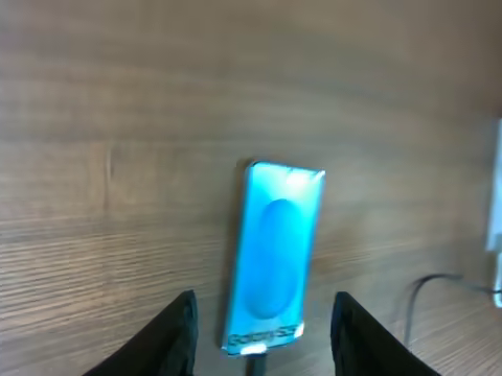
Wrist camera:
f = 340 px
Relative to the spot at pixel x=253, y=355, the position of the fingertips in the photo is higher.
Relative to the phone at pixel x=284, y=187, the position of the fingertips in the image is lower.
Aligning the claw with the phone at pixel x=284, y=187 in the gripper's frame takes 1.1 centimeters to the right and 4.1 centimeters down.
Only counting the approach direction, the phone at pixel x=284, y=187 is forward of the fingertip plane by 16.3 centimeters.
